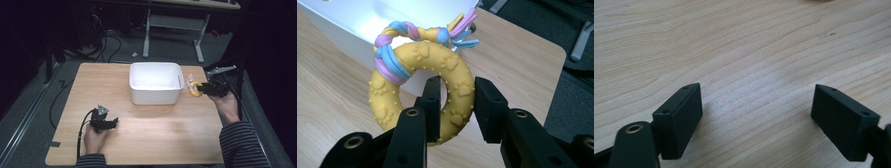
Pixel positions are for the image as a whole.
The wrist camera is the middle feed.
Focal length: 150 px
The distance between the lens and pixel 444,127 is 0.09 meters.
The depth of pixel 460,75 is 0.09 meters.
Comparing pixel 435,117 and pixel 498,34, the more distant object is pixel 498,34.
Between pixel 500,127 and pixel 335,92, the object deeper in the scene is pixel 335,92.
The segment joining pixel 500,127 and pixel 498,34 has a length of 0.36 meters.
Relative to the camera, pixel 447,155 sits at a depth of 0.26 meters.
